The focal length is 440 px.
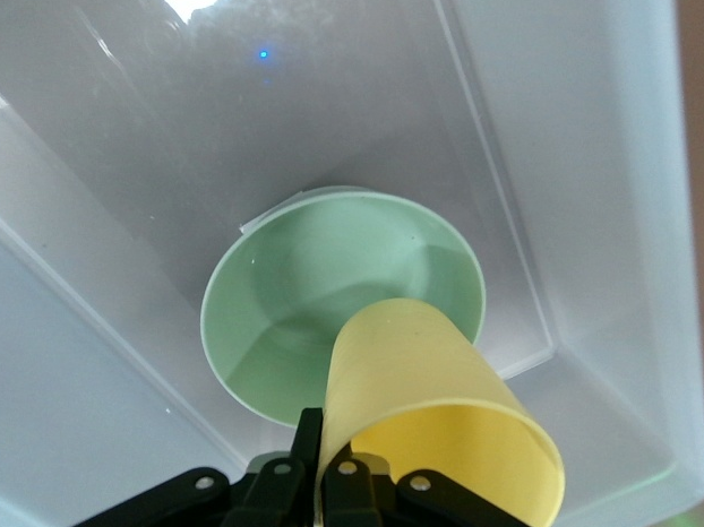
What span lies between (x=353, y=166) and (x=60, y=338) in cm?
16.7

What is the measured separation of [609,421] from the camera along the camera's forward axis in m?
0.229

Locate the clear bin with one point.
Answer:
(599, 218)

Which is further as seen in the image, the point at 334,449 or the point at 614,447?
the point at 614,447

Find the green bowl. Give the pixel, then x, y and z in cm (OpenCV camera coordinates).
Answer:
(317, 310), at (-1.8, 2.5, 23.5)

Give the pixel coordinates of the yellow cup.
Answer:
(429, 412)

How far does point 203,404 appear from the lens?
260 millimetres

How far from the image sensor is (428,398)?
4.52 inches

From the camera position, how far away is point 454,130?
0.204 metres

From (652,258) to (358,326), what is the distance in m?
0.112

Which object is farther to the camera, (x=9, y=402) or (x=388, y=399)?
(x=9, y=402)

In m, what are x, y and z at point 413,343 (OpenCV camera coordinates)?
(0.021, 0.027, 0.147)

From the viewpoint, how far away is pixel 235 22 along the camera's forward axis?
17.3 cm

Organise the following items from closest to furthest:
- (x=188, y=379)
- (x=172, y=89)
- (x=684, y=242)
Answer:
(x=684, y=242), (x=172, y=89), (x=188, y=379)

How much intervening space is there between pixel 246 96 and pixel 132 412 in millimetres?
177

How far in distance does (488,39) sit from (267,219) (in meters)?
0.118

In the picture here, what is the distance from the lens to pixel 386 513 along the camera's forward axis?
0.349ft

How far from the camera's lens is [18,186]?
0.619 ft

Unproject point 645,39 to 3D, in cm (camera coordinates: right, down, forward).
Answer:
(10.3, -7.9, 15.3)

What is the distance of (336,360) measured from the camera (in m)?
0.171
